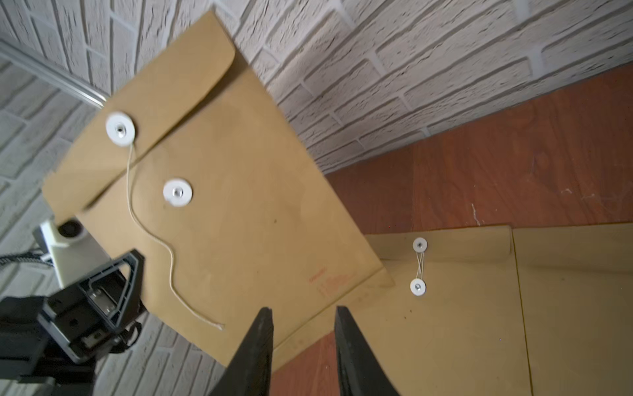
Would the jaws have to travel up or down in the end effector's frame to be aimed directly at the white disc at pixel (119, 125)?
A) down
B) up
B
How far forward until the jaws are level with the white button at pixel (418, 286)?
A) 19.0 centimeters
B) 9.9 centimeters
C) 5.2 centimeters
A
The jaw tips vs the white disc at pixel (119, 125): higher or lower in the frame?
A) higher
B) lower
B
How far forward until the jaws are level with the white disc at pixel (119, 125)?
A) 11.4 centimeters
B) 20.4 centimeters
A
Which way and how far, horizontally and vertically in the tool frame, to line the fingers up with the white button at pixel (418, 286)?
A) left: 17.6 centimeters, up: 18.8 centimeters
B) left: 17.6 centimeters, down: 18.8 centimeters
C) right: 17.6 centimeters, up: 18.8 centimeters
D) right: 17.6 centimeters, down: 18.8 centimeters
D
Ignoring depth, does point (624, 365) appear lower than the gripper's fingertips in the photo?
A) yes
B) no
A
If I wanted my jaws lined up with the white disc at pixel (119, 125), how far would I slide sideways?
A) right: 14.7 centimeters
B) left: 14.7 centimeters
B
